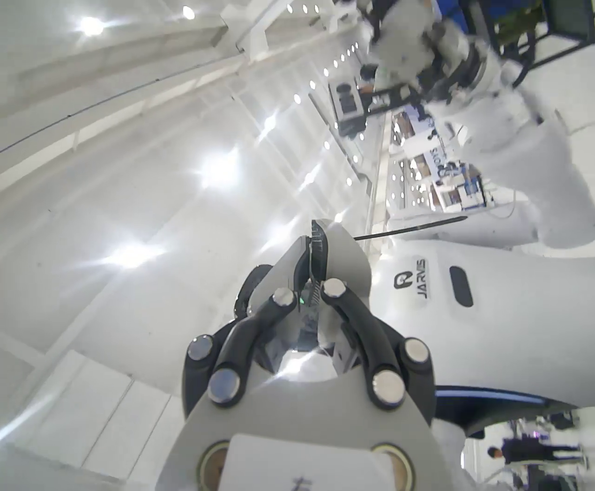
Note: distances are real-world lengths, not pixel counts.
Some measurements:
The distance separating the point at (106, 220) and the point at (92, 346) is roughly 1.6 meters.
The point at (106, 220) has a depth from the camera of 2.9 meters.
Looking through the camera, the point at (86, 266) is about 2.6 meters away.
From the viewpoint of this photo, the point at (520, 392) is 0.2 meters away.
Between the point at (240, 189) and the point at (92, 346), the greater distance from the camera belongs to the point at (240, 189).
Of the point at (433, 42) and the point at (112, 296), the one farther from the camera is the point at (112, 296).
